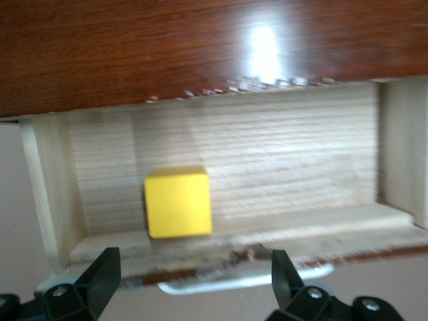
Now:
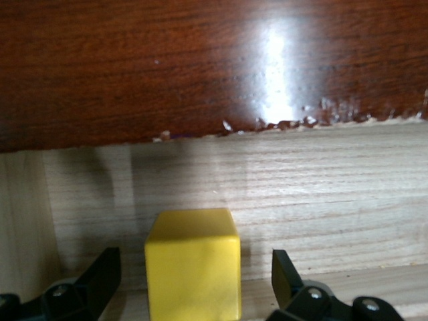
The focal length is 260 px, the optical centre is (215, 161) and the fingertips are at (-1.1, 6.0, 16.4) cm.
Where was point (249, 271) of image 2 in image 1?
[223, 213]
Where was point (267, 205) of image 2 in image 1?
[233, 162]
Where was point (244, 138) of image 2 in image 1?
[213, 112]
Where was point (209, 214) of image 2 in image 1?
[190, 167]
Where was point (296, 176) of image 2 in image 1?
[253, 140]
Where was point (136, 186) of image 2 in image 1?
[137, 151]
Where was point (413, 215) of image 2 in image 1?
[343, 168]
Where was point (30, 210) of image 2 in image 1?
[63, 165]
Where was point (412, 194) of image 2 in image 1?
[341, 152]
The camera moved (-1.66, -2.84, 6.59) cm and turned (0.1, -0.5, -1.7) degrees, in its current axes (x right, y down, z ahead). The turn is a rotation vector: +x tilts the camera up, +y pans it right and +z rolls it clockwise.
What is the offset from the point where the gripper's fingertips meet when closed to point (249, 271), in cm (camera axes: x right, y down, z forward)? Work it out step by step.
Match in image 1: (223, 213)
Lens distortion: small
Corrected for the turn = (223, 213) rotated by (-0.1, 0.5, 1.7) degrees = (224, 214)
Parallax in y = 214 - 271 = -57 px
Pixels from centre = 214 - 161 = 53 px
Depth = (focal length * move down - pixels from centre * move ahead) / parallax = (260 * (-2.84) - 53 * 6.59) / (-57) = (-738.4 - 349.27) / (-57) = -1087.67 / (-57) = 19.1 cm
Right of the camera = (x - centre x) * depth / focal length = (249 - 215) * 19.1 / 260 = 2.5 cm
Down from the camera = (y - centre y) * depth / focal length = (271 - 161) * 19.1 / 260 = 8.1 cm
Offset = (right, down, depth) - fingertips = (2.5, 8.1, 19.1) - (-1.1, 6.0, 16.4) = (3.6, 2.1, 2.7) cm
Between the fingers? no
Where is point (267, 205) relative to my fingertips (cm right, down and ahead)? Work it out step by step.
Match in image 1: (233, 162)
Lens distortion: small
Corrected for the turn = (233, 162) rotated by (-0.1, 0.5, 1.7) degrees = (235, 163)
Parallax in y = 163 - 205 = -42 px
Pixels from centre = 163 - 161 = 2 px
Depth = (focal length * move down - pixels from centre * move ahead) / parallax = (260 * (-2.84) - 2 * 6.59) / (-42) = (-738.4 - 13.18) / (-42) = -751.58 / (-42) = 17.9 cm
Right of the camera = (x - centre x) * depth / focal length = (267 - 215) * 17.9 / 260 = 3.6 cm
Down from the camera = (y - centre y) * depth / focal length = (205 - 161) * 17.9 / 260 = 3.0 cm
Offset = (right, down, depth) - fingertips = (3.6, 3.0, 17.9) - (-1.1, 6.0, 16.4) = (4.7, -3.0, 1.5) cm
Between the fingers? no
